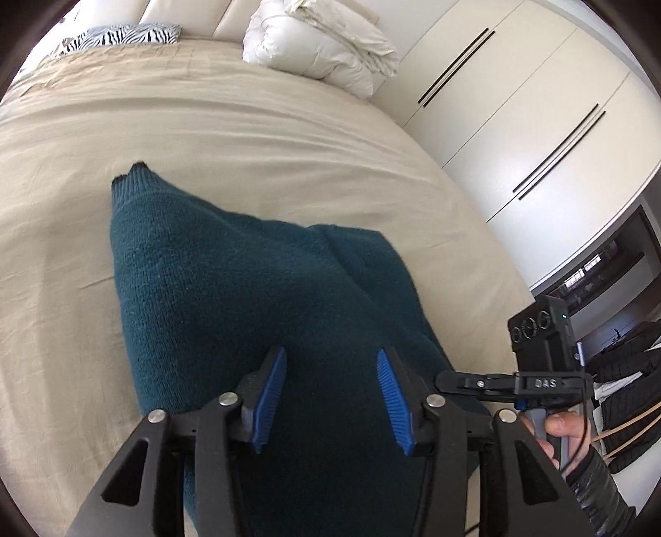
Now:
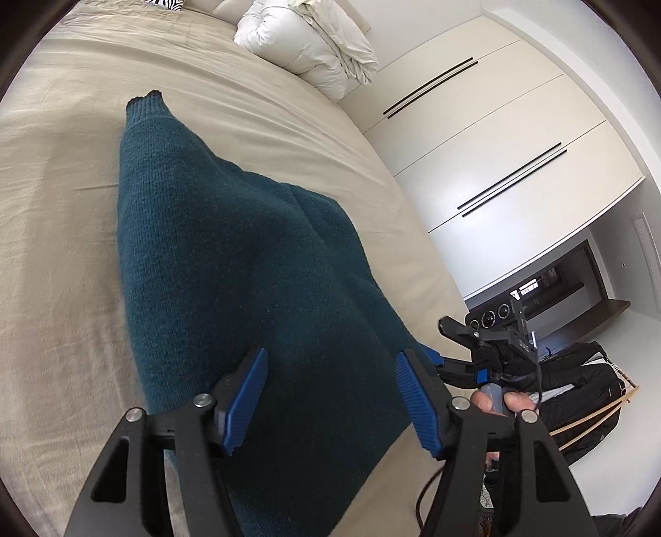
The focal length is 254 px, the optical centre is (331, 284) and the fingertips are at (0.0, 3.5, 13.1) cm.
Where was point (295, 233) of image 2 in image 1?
[331, 298]
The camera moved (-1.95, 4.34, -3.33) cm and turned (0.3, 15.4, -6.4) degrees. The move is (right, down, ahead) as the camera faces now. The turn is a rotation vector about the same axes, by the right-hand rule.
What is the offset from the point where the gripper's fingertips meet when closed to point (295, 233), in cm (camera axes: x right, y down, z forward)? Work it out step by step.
Same point in image 1: (331, 298)
Lens distortion: small
Without the rotation = (331, 298) rotated by (-0.3, -15.4, 6.4) degrees = (259, 296)
Parallax in y = 296 − 233 = 63 px
Pixels from centre = 296 − 284 = 12 px
Depth = (focal length × move down − pixels from centre × move ahead) / parallax = (254 × 4.34 − 12 × (-3.33)) / 63 = (1102.36 − (-39.96)) / 63 = 1142.32 / 63 = 18.1 cm
Right of the camera = (x − centre x) × depth / focal length = (295 − 331) × 18.1 / 254 = -2.6 cm
Down from the camera = (y − centre y) × depth / focal length = (233 − 284) × 18.1 / 254 = -3.6 cm
From the fingertips = (right, down, depth) − fingertips = (-2.6, -3.6, 18.1) − (0.0, 3.5, 13.1) = (-2.6, -7.1, 5.0) cm
Between the fingers? no
